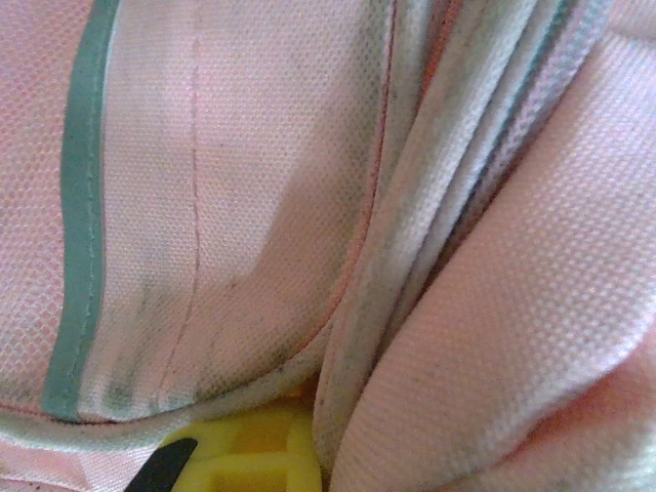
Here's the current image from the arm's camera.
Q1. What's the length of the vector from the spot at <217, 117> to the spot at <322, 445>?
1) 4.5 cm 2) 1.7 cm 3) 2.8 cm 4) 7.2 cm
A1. 4

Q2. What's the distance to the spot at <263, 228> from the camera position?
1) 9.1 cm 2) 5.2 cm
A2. 1

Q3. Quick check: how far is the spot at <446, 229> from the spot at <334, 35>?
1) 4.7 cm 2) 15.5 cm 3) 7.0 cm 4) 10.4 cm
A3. 1

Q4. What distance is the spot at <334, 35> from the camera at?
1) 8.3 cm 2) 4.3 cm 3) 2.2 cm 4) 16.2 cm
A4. 1

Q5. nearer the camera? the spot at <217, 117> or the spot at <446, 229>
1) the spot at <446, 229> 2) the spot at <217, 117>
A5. 1

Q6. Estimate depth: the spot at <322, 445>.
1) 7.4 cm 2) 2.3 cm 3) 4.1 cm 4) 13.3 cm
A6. 1

